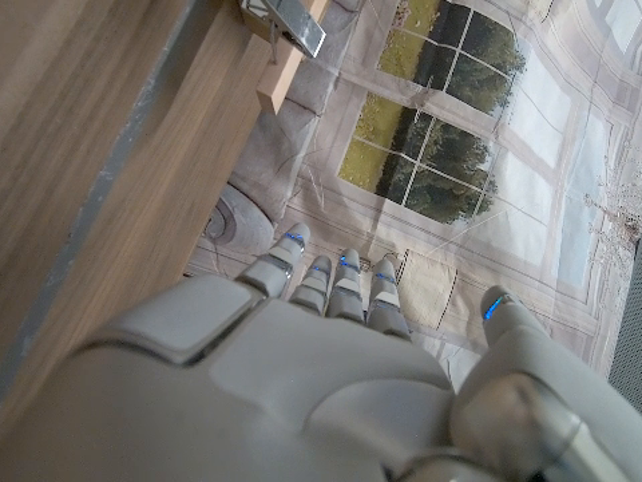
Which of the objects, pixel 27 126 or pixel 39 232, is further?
pixel 39 232

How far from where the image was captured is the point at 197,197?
0.406 metres

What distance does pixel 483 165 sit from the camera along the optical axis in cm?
49.6

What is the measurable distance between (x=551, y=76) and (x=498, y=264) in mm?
369

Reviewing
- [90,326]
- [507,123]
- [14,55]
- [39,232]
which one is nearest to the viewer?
[14,55]

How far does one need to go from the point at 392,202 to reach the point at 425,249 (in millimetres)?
100

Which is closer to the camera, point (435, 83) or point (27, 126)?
point (27, 126)

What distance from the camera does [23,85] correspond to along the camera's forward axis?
156 millimetres

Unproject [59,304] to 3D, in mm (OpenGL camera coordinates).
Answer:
(-184, -43, -242)

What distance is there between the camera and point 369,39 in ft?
1.733

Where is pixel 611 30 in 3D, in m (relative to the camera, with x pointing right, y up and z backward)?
(0.643, 0.432, -0.583)

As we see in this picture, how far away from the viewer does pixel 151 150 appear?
269 mm

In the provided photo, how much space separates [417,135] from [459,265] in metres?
0.229

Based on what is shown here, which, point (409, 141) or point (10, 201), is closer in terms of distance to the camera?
point (10, 201)

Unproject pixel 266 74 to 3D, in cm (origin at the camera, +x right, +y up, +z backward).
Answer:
(-3.5, 10.6, -21.7)

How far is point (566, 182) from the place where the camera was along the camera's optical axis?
54.2 cm

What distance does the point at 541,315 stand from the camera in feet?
1.650

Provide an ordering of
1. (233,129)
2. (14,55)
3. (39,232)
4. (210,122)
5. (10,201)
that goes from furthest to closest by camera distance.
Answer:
(233,129), (210,122), (39,232), (10,201), (14,55)

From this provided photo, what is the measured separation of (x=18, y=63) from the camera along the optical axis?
0.150 metres

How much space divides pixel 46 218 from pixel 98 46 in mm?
95

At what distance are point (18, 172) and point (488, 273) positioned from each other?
572mm

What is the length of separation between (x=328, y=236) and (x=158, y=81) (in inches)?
13.03

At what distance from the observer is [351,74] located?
528mm
